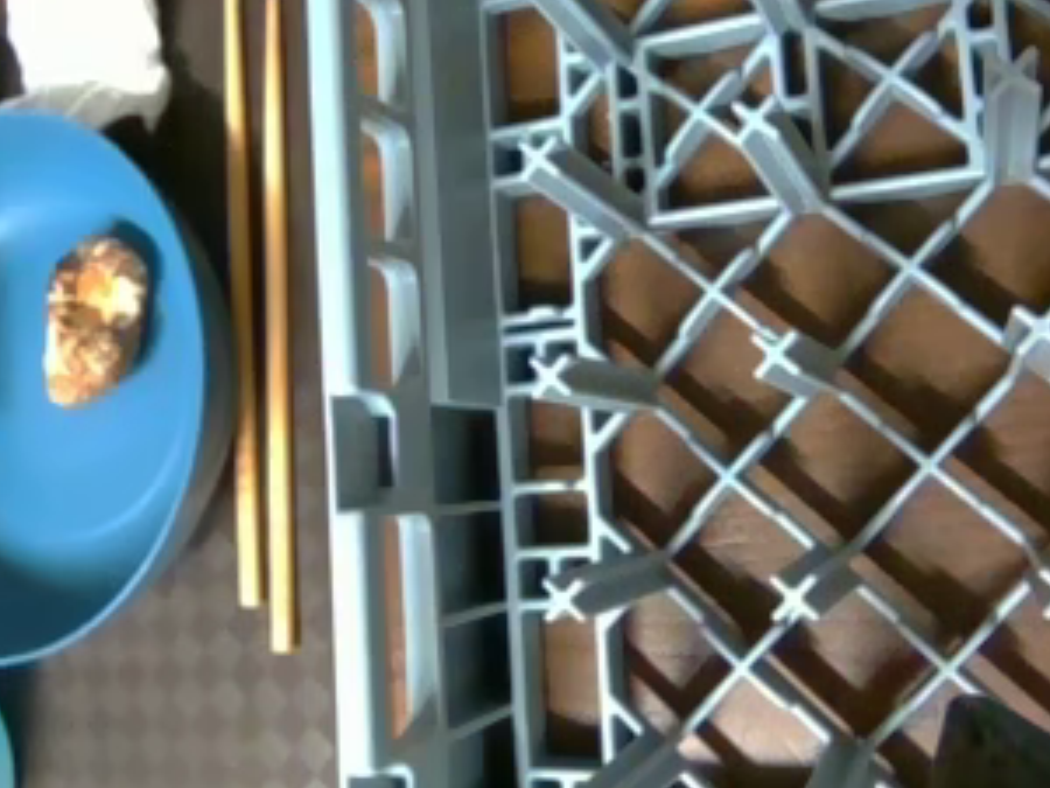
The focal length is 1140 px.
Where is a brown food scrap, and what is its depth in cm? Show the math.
Pixel: (99, 278)
Endpoints: (98, 239), (98, 394)
Apparent size = 394 - 239 = 155 px
True size ≈ 5.7 cm
Distance from the camera = focal length * true size / apparent size = 1140 * 5.7 / 155 = 41.9 cm
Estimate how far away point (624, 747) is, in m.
0.341
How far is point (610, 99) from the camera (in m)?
0.350
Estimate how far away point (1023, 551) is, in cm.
29.8
